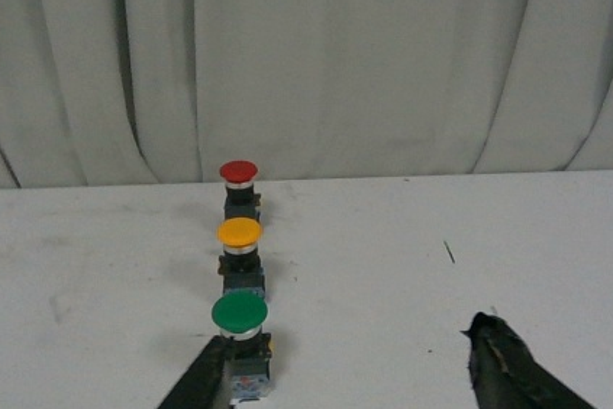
(1) Tell me if the green button at (241, 311) is wider than 1.6 centimeters.
Solution: yes
(2) closest to cam between the yellow cap at (238, 231) and the green button at (241, 311)? Tell me briefly.
Solution: The green button.
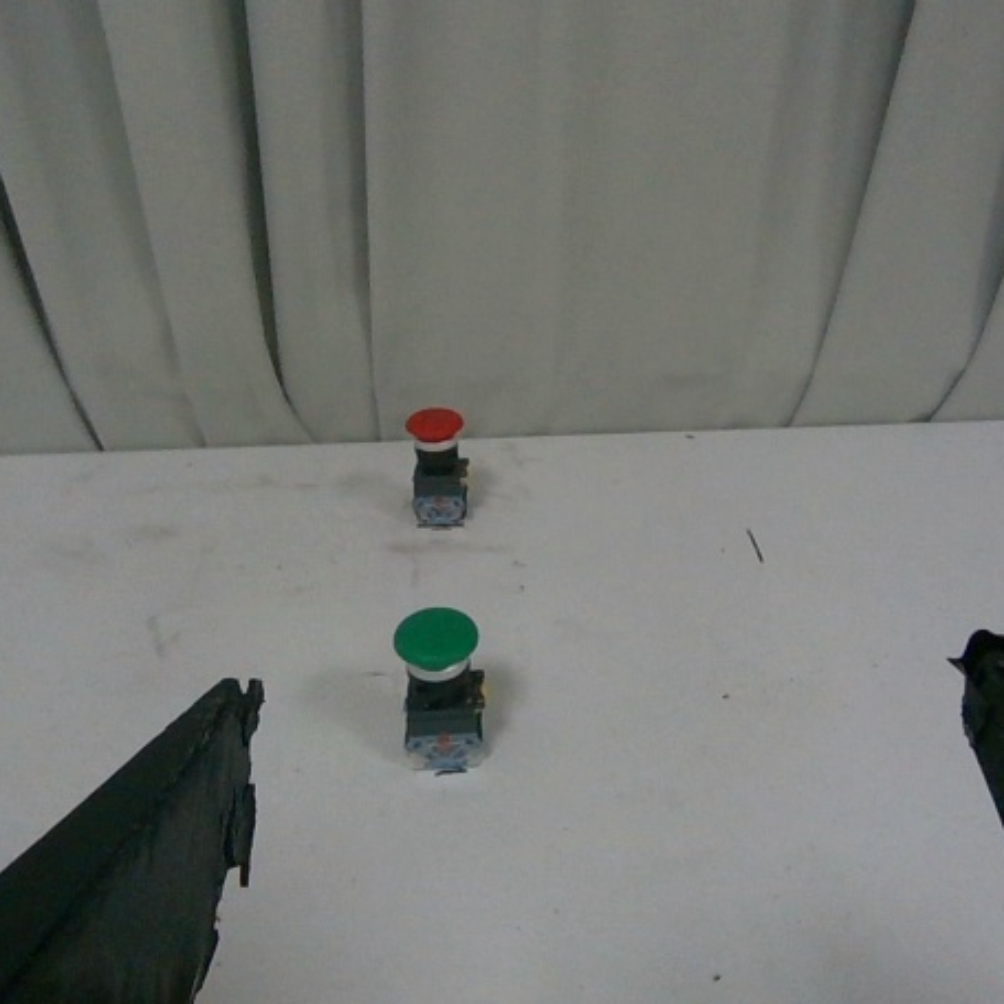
(3) closest to cam between the red-capped button at (430, 426) and the green button at (437, 639)? Tell me briefly.
Solution: The green button.
